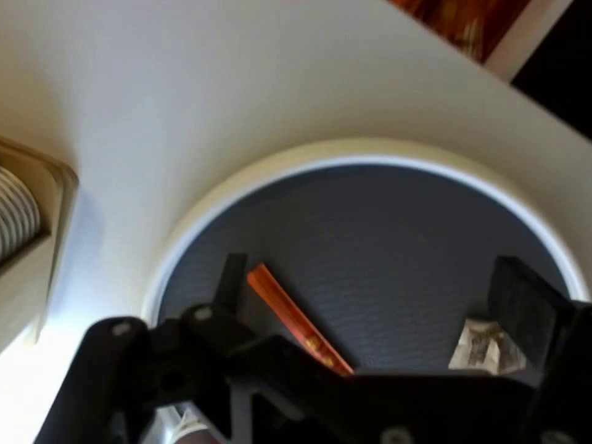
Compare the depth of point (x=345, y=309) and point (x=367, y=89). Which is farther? point (x=345, y=309)
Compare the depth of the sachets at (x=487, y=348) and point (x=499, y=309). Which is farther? the sachets at (x=487, y=348)
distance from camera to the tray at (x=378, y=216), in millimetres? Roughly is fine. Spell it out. four hundred four millimetres
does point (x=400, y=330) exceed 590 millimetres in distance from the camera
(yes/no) no
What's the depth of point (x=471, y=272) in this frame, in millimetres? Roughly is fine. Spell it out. four hundred nineteen millimetres
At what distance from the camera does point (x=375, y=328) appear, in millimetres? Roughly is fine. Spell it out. four hundred forty-nine millimetres
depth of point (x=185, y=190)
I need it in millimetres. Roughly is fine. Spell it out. four hundred thirty millimetres
